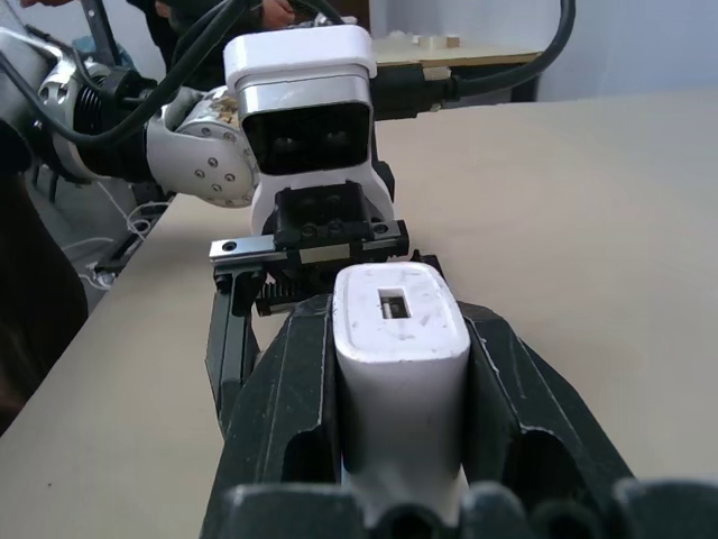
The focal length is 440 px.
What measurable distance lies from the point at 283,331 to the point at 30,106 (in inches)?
9.41

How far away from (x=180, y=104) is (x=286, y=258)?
142 millimetres

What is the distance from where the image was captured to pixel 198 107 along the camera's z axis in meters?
0.25

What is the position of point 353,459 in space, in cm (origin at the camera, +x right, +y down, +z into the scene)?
(0.0, 3.2, 7.4)

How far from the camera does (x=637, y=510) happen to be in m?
0.05

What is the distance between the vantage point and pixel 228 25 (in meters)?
0.13

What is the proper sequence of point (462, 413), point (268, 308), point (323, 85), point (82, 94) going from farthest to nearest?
point (82, 94), point (268, 308), point (323, 85), point (462, 413)

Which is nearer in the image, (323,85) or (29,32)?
(323,85)

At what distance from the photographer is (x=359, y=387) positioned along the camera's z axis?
68 millimetres

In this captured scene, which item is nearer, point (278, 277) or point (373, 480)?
point (373, 480)

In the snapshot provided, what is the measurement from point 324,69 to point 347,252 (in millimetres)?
61

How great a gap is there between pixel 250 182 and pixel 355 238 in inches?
4.79

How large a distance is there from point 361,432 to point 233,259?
0.312ft

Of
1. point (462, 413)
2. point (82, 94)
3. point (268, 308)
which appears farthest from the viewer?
point (82, 94)

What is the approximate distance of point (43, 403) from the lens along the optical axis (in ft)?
0.59

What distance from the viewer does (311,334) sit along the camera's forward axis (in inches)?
2.87

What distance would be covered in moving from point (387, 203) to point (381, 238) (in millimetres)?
41

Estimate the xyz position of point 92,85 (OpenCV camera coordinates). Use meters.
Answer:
(-0.137, -0.096, 0.231)

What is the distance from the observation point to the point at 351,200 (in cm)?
17.1

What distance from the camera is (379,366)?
0.07 metres

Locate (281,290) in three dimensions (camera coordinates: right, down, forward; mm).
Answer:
(-27, 8, 167)

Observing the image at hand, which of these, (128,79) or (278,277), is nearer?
(278,277)

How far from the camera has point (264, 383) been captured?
0.205ft
